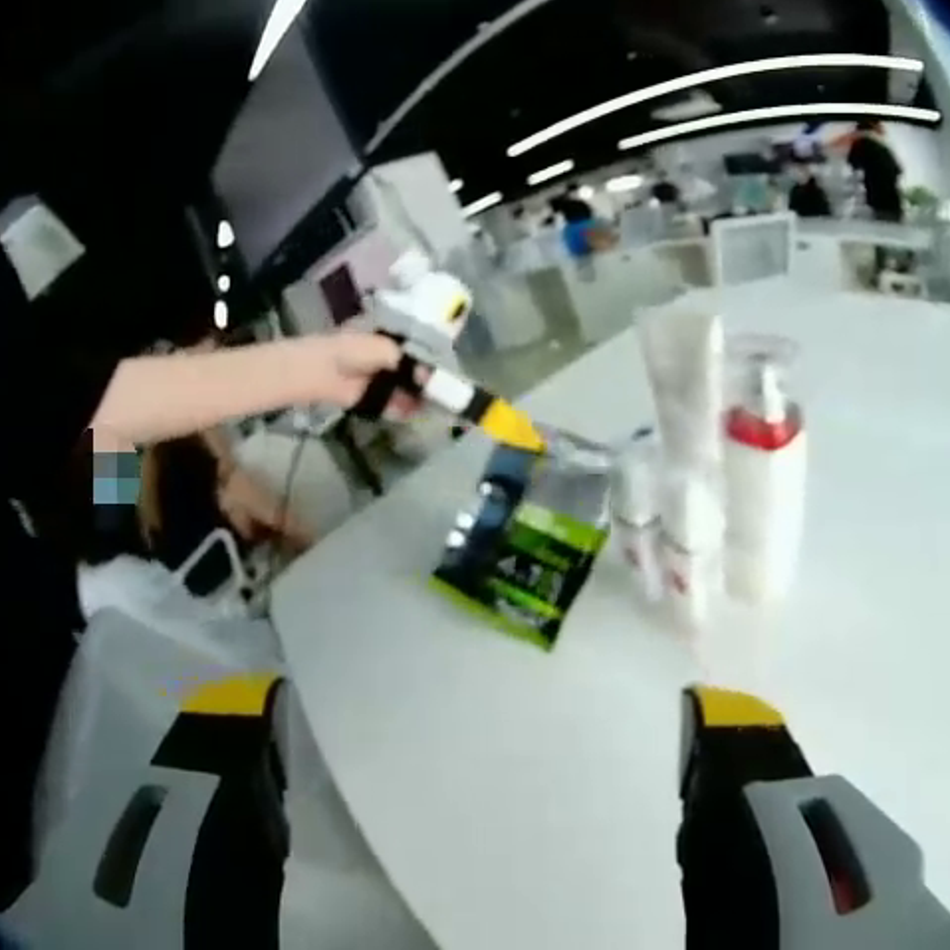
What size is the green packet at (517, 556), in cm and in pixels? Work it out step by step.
Real size: about 13.7 cm
Endpoints: (488, 615), (569, 454)
Size in the image = sqrt((569 - 488)^2 + (615 - 454)^2) = 180 px
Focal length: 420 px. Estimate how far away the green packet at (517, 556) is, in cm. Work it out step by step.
Distance = focal length * real size / size in the image = 420 * 13.7 / 180 = 32.0 cm
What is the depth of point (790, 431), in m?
0.170
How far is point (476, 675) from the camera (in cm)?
28.2
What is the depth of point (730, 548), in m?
0.235
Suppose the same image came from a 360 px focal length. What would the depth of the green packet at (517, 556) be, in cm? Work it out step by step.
Distance = focal length * real size / size in the image = 360 * 13.7 / 180 = 27.4 cm
